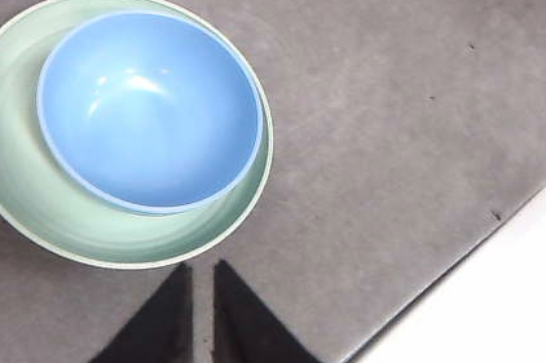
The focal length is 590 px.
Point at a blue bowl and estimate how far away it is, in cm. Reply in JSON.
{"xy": [149, 113], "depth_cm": 39.3}
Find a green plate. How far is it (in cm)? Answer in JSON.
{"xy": [7, 164], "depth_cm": 33.2}
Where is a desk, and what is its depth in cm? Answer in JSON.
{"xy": [403, 22], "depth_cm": 51.8}
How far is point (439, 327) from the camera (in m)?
0.401
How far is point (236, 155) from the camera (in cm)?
36.1
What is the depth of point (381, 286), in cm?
40.3
